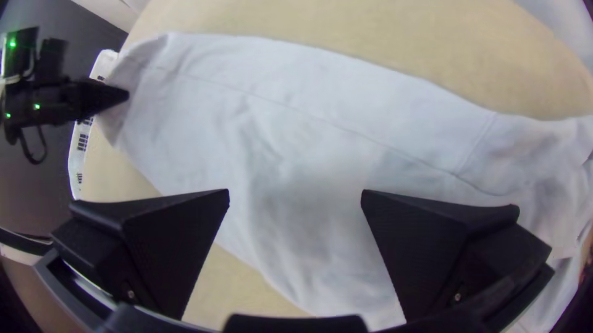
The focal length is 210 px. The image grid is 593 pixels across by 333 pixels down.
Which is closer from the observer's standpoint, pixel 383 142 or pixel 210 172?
pixel 383 142

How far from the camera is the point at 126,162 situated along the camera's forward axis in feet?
0.81

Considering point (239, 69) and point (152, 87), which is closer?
point (239, 69)

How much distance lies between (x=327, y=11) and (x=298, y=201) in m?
0.17

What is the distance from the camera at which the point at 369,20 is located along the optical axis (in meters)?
0.15

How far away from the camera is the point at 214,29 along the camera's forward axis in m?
0.22

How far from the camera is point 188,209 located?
0.07 m

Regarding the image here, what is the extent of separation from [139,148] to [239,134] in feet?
0.57

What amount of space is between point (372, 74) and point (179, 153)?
180mm

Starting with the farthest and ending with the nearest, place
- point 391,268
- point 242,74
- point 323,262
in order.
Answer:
1. point 242,74
2. point 323,262
3. point 391,268

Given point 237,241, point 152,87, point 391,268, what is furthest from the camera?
point 152,87

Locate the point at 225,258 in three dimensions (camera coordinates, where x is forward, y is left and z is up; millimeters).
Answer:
(161, 64, -105)

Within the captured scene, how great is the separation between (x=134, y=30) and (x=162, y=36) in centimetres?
28.3

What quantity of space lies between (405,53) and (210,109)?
0.552 ft

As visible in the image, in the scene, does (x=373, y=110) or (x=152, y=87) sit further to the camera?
(x=152, y=87)

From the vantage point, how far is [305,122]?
15.7 centimetres

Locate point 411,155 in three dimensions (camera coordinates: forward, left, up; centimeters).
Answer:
(12.7, -7.6, -0.9)

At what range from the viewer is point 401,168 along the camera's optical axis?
12.8 cm

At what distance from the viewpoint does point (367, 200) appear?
0.330 feet

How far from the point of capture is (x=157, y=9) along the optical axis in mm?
330

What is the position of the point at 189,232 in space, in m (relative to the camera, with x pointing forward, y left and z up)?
(0.068, 0.041, -0.035)

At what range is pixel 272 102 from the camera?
16.8 cm

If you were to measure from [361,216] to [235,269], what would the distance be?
0.12 metres
